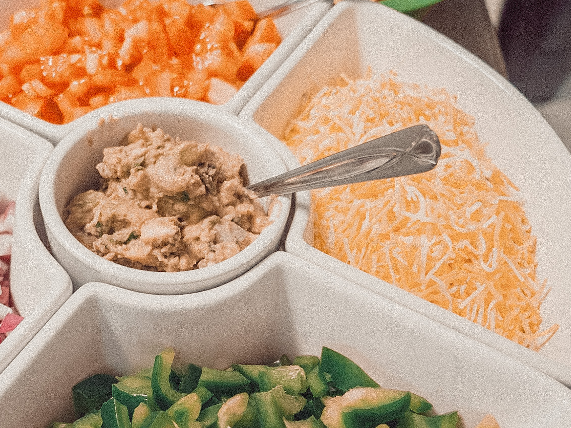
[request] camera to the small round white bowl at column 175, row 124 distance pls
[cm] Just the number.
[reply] 38.7
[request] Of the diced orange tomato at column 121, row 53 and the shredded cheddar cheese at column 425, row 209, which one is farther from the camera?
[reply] diced orange tomato
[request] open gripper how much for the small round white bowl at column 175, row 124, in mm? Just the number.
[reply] 109
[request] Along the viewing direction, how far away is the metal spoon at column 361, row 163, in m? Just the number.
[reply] 0.342
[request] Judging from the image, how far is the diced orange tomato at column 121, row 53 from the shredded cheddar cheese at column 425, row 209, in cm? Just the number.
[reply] 16.2
